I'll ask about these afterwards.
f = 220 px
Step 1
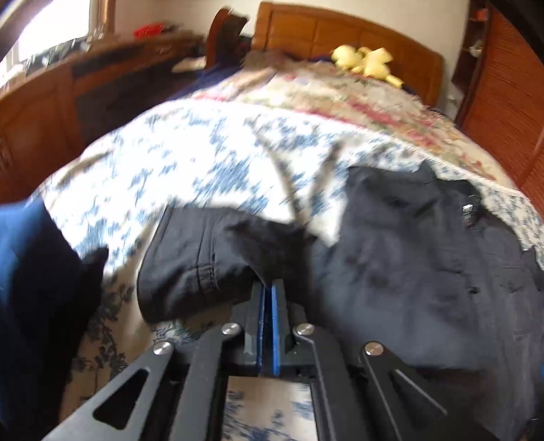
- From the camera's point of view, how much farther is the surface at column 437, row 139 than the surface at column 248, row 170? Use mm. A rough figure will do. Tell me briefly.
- by 368 mm
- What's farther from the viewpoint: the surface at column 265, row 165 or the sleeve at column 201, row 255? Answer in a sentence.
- I think the surface at column 265, row 165.
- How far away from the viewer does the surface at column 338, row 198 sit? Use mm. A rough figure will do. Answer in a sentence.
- It's roughly 282 mm from the lens.
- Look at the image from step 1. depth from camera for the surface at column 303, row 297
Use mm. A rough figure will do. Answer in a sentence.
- The depth is 160 mm.
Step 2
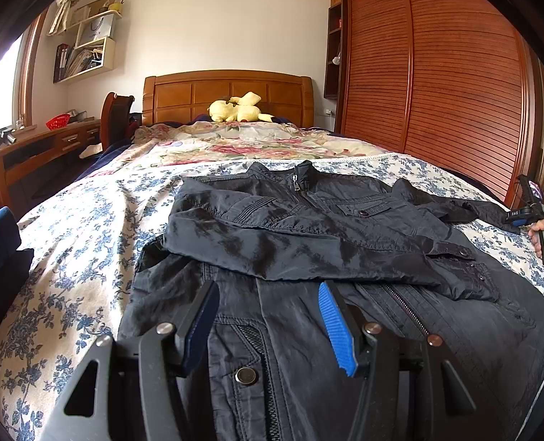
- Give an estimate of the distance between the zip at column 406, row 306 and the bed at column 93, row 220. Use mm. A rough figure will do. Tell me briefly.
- 494 mm or so.
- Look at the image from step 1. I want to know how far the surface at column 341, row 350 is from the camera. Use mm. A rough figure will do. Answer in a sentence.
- I'd estimate 62 mm.
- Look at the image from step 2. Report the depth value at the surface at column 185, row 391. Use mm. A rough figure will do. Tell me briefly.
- Depth: 103 mm.
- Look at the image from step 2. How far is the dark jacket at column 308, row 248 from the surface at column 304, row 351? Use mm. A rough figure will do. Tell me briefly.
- About 142 mm.
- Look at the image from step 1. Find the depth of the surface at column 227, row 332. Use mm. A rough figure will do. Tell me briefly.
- Looks like 72 mm.
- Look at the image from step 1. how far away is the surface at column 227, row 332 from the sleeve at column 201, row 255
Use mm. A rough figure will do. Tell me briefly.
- roughly 72 mm
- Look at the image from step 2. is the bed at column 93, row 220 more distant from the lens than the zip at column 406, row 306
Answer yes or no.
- yes
